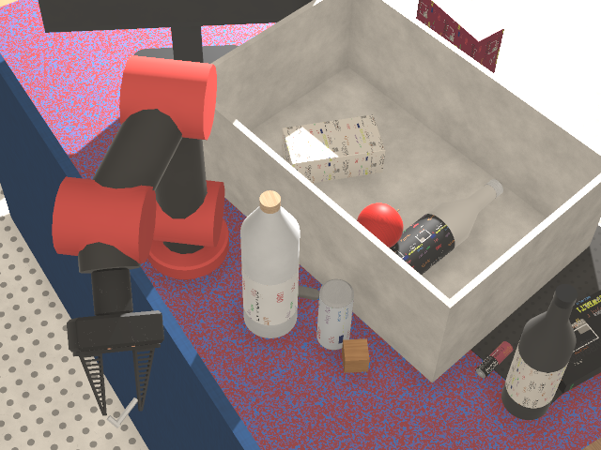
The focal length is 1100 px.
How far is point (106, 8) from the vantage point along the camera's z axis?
1.963m

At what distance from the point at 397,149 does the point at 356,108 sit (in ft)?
0.411

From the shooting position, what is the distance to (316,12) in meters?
1.961

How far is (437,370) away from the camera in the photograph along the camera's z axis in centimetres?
171.9

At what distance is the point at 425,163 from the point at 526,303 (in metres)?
0.333

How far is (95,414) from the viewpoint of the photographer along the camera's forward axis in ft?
7.934

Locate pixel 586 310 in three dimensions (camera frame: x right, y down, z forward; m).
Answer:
(0.466, 0.140, 1.798)

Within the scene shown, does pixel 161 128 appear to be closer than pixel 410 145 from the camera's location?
Yes

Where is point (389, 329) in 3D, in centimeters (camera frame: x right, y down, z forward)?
(14.1, 16.6, 175.3)

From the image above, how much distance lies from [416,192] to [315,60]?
0.320 m

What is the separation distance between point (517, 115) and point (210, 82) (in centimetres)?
56.6

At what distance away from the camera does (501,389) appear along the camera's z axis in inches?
68.52

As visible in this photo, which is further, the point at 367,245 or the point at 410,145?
the point at 410,145

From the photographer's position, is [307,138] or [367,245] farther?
[307,138]

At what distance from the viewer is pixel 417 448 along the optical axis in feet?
5.501

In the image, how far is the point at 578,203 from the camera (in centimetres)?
170.2

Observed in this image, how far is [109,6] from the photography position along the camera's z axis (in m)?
1.958
